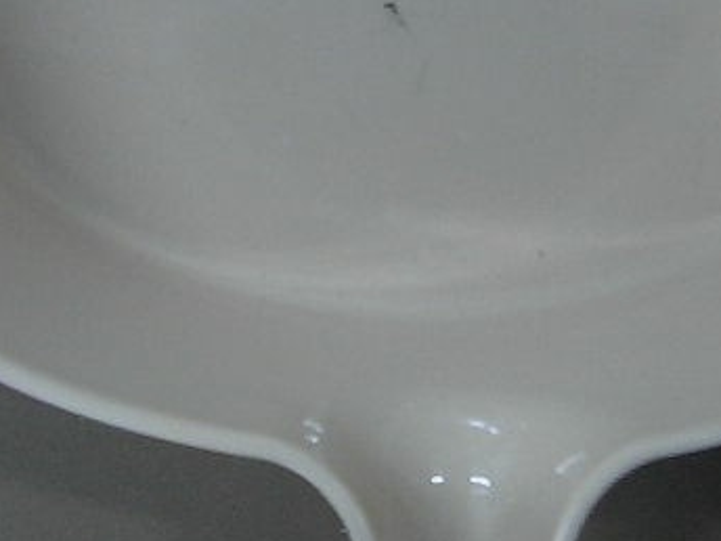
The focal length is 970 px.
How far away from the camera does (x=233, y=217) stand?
0.624ft

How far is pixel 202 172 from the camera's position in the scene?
0.191m

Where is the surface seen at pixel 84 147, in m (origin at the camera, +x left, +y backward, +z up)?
(0.053, -0.192, 0.024)

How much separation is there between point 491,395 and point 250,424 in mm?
40

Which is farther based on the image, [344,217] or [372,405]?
[344,217]

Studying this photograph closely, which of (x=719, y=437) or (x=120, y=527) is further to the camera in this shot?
(x=120, y=527)

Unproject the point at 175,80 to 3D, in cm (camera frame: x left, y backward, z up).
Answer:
(3.6, -19.2, 3.7)

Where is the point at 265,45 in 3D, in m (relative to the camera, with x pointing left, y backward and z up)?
(0.018, -0.191, 0.043)

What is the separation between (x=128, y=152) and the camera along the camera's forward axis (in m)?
0.192

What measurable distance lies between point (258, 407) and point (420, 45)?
7.8 cm

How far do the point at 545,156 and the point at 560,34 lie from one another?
0.023 m

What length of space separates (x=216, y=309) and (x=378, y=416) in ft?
0.130

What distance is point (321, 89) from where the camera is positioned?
19.1 cm

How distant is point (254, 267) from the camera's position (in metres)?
0.188

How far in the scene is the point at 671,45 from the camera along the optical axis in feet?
0.617

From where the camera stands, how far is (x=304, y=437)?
15.3 cm

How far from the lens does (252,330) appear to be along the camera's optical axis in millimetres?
176

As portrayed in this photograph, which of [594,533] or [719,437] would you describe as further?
[594,533]

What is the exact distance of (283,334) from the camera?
6.93 inches

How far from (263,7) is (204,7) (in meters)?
0.011

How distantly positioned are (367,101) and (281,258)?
35mm
